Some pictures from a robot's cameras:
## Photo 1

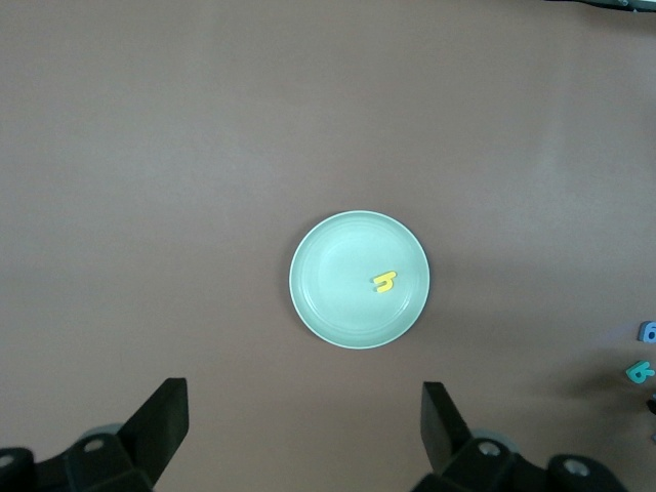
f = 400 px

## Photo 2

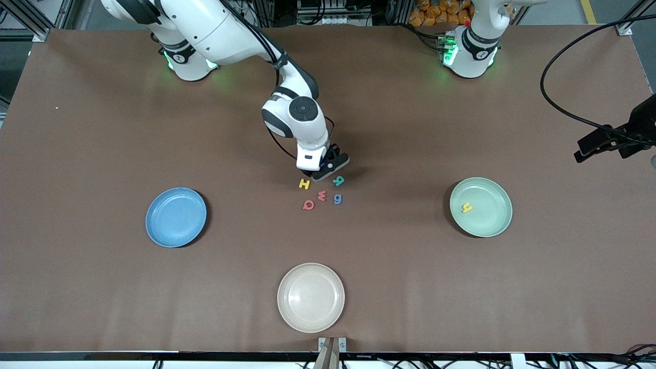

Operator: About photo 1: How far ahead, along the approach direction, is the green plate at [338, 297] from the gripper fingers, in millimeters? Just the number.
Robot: 423
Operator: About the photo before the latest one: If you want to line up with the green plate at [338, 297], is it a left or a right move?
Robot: right
